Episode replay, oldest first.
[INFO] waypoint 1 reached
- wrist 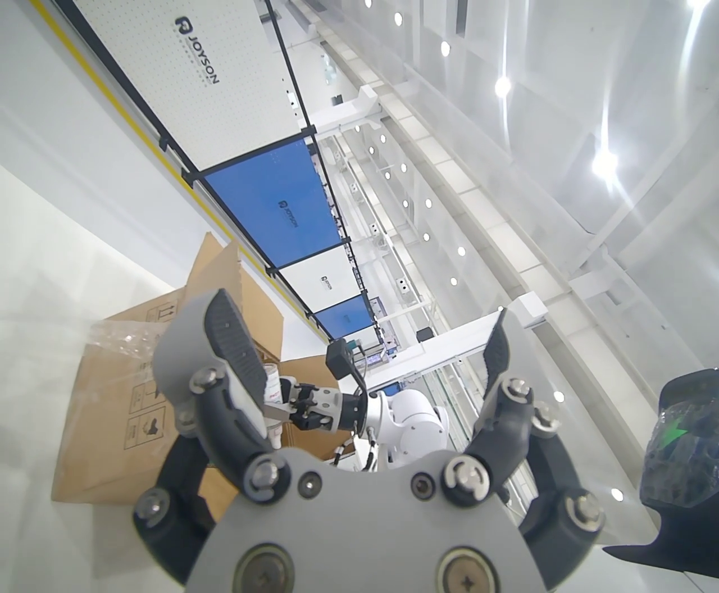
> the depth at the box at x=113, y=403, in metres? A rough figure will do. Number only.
0.3
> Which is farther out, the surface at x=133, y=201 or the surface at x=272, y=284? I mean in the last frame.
surface at x=272, y=284
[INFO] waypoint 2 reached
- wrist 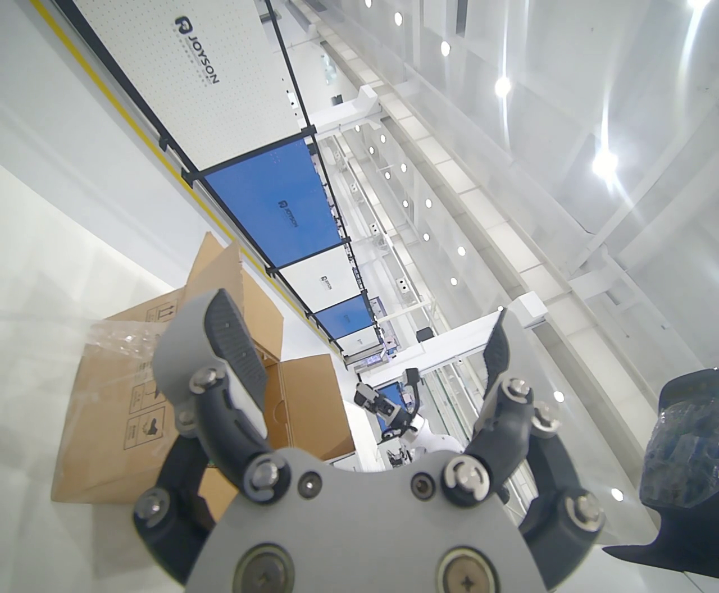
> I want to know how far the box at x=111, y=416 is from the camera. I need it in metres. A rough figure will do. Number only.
0.3
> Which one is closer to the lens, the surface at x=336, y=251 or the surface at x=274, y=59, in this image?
surface at x=274, y=59
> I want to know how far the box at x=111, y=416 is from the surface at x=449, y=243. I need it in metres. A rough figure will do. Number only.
8.1
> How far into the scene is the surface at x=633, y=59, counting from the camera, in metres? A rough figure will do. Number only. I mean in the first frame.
3.1
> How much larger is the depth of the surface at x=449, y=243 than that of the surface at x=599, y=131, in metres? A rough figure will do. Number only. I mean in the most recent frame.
3.7
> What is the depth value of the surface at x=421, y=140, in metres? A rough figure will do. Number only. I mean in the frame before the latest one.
7.2
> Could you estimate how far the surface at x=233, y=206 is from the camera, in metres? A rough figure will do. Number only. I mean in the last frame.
2.6
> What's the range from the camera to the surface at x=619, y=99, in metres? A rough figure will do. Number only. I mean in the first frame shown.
3.5
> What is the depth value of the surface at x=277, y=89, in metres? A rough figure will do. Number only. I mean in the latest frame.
1.9
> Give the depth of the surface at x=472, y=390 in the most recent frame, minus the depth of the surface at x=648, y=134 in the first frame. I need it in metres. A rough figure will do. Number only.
3.6
